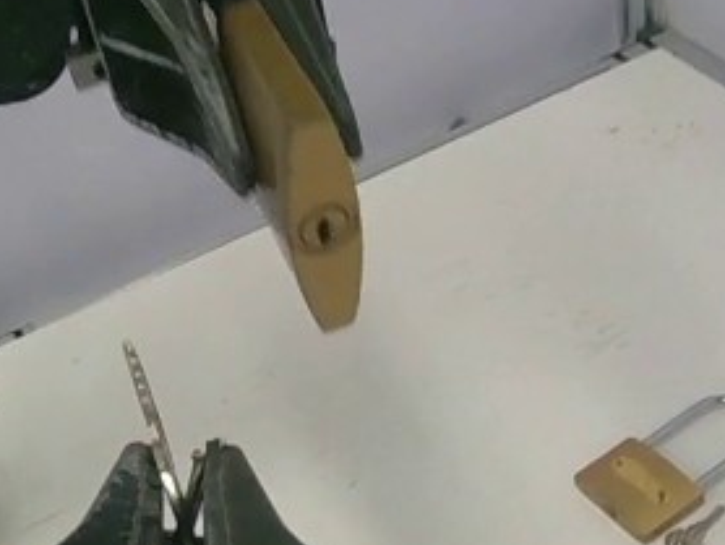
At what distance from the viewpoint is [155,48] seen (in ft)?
0.902

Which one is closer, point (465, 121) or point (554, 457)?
point (554, 457)

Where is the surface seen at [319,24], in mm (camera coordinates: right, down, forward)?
(-11, -60, 255)

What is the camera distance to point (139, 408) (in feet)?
2.447

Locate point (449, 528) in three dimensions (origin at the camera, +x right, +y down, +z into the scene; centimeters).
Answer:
(5.3, 15.8, 63.5)

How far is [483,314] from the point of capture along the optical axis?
0.763 m

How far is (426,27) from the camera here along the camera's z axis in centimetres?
94.5

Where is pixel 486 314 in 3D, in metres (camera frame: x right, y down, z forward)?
(0.087, 0.031, 0.762)

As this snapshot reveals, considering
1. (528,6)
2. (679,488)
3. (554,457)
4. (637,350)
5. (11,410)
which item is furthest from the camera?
(528,6)

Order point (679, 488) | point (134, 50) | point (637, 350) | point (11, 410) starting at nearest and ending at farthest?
point (134, 50), point (679, 488), point (637, 350), point (11, 410)

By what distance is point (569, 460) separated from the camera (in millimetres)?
656

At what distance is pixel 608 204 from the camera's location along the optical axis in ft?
2.704

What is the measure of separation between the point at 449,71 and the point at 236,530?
908 mm

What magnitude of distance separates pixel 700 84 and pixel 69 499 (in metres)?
0.618

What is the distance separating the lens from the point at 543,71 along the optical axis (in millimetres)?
1029

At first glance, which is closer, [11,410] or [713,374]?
[713,374]

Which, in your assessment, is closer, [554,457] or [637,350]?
[554,457]

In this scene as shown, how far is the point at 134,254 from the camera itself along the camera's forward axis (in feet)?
3.117

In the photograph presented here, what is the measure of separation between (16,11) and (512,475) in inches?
16.96

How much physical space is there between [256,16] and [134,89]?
0.063 m

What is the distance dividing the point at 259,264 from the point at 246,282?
23 millimetres

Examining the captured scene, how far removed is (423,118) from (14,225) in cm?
40.0

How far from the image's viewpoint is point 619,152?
2.842 feet
